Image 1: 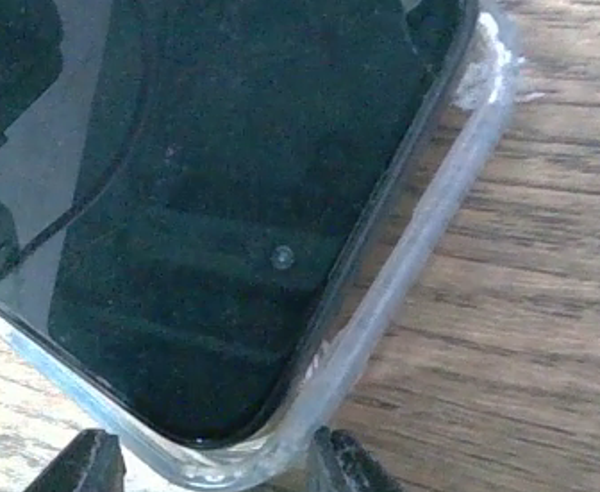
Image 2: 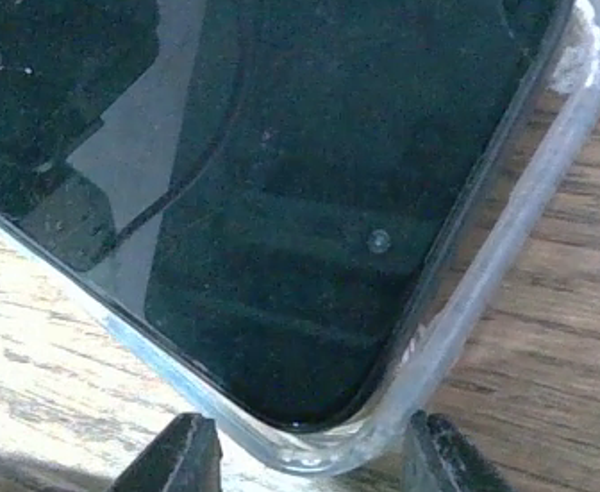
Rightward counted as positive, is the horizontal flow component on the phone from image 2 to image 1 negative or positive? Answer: negative
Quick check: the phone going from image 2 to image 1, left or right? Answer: left
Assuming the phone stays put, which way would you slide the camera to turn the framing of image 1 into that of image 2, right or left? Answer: left
